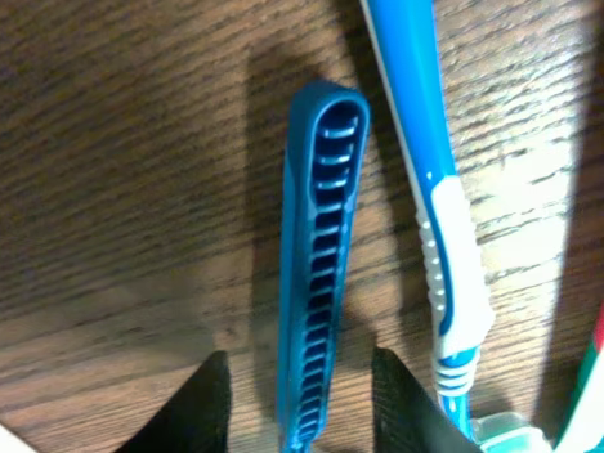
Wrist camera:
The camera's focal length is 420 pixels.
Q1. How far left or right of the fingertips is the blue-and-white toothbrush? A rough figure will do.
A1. right: 14 mm

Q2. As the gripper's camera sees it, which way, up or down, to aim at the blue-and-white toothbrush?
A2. up

